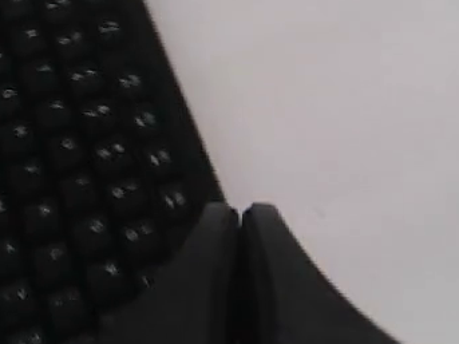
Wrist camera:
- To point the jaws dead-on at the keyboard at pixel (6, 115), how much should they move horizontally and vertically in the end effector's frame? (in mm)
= left 101, down 36
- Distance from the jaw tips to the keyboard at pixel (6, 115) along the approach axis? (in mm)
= 178
